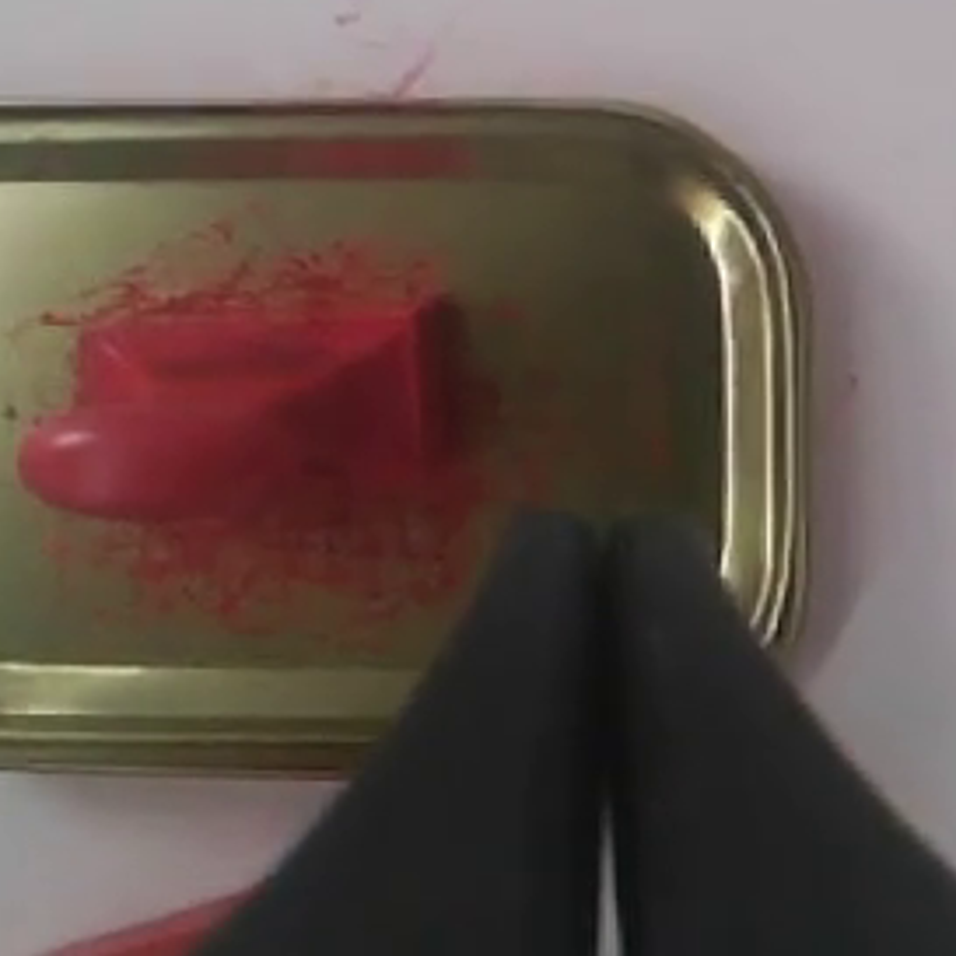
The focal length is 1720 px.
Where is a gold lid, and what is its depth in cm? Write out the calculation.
Pixel: (646, 253)
Opposite edges: (278, 106), (278, 772)
Span in pixels = 772 − 106 = 666 px
Physical span ≈ 8.6 cm
Distance = focal length × physical span ÷ span in pixels = 1720 × 8.6 ÷ 666 = 22.2 cm
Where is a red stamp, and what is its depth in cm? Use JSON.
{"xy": [243, 404], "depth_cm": 22.1}
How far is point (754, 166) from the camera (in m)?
0.22
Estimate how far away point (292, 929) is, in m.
0.08
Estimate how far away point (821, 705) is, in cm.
22.0
